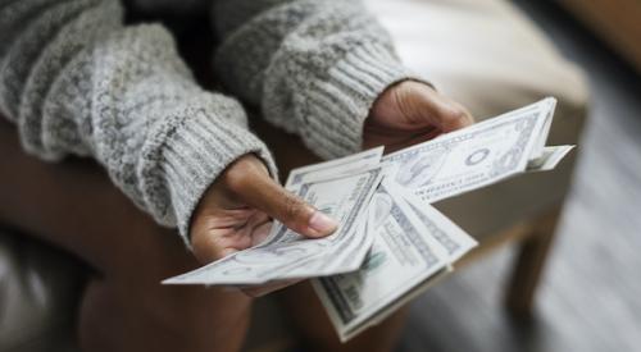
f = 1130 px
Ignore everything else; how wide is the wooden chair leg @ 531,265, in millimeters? 42 mm.
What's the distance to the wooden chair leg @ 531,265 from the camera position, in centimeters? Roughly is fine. 163 cm.
